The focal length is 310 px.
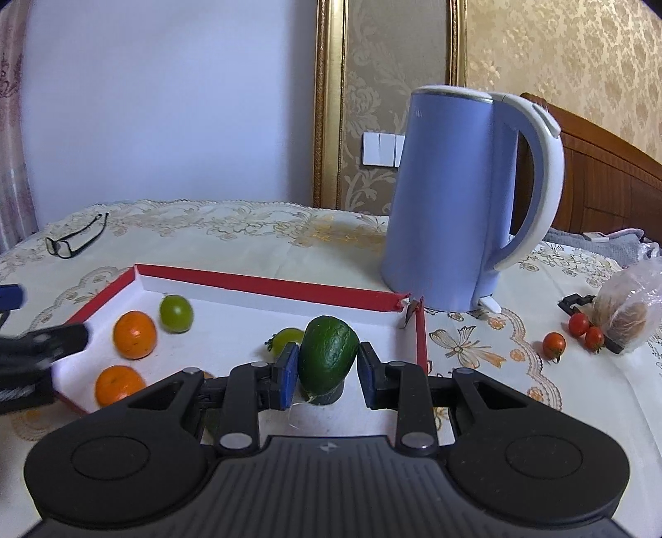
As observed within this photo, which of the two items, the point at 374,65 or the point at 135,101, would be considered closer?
the point at 374,65

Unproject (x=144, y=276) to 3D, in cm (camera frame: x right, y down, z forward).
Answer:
(-21.7, 0.0, 32.1)

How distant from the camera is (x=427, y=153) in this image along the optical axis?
0.884 ft

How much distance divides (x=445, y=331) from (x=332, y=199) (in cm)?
60.6

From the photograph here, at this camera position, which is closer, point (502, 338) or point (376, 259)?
point (502, 338)

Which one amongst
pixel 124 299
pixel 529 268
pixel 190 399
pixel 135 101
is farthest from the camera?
pixel 135 101

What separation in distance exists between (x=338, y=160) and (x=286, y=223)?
34.6cm

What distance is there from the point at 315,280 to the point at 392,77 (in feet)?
2.090

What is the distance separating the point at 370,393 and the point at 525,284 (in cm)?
37.7

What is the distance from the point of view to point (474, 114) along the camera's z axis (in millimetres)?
229

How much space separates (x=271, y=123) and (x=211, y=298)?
26.95 inches

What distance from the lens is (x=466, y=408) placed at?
0.224ft

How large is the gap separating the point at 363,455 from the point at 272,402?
48 millimetres

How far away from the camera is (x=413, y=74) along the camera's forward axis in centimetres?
67.0

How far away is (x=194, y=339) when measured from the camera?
10.36 inches

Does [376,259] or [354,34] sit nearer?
[376,259]

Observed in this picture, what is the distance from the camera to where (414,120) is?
0.276 m

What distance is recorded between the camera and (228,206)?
0.598m

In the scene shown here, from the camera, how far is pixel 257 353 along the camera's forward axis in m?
0.254

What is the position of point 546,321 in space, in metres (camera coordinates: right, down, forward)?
(0.259, 0.054, 0.297)

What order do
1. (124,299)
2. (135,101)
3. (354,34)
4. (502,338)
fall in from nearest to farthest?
(502,338)
(124,299)
(354,34)
(135,101)

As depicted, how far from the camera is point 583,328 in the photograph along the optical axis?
25.8 centimetres

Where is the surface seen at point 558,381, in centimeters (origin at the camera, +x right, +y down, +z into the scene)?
(21.5, 9.8, 21.7)
